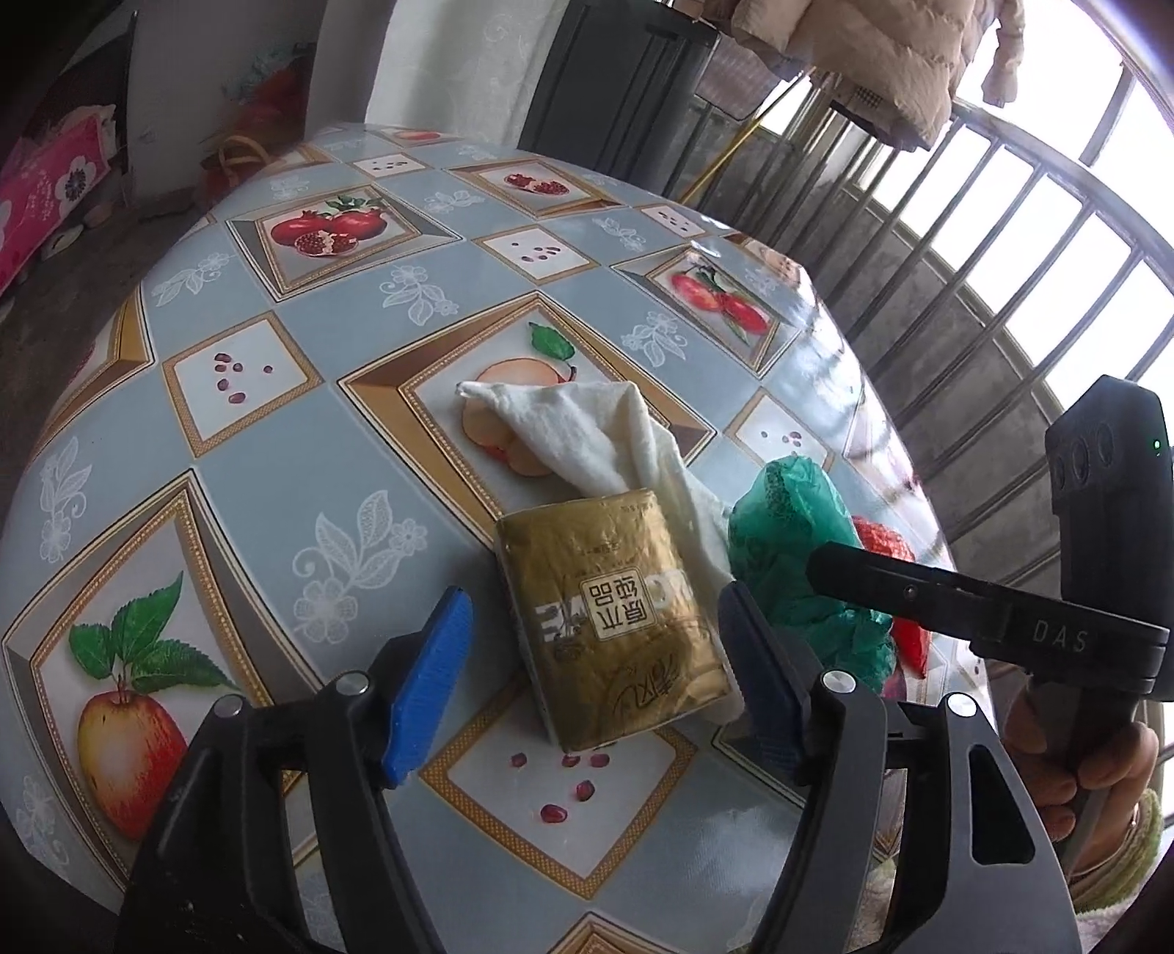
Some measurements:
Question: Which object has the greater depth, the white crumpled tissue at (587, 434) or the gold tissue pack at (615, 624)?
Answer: The white crumpled tissue is more distant.

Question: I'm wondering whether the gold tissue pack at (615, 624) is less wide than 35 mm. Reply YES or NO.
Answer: NO

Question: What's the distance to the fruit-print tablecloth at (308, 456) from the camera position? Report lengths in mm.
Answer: The camera is 147 mm from the fruit-print tablecloth at (308, 456).

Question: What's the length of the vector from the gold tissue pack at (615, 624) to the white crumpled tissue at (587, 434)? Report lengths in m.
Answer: Straight line: 0.08 m.

